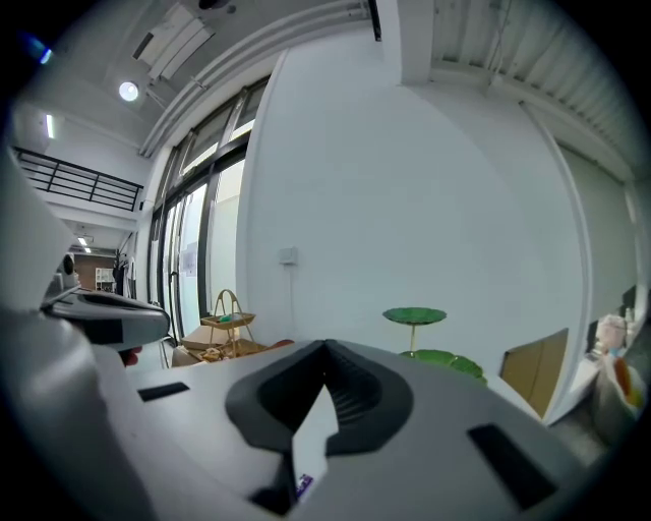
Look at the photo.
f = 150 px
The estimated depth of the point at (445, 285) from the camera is 54.3 centimetres.
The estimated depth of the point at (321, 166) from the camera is 74.6 centimetres.
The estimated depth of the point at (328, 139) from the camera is 74.5 centimetres.
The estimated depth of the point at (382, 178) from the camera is 64.7 centimetres.
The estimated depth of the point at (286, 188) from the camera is 80.4 centimetres.
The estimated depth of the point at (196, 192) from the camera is 165.6 centimetres.
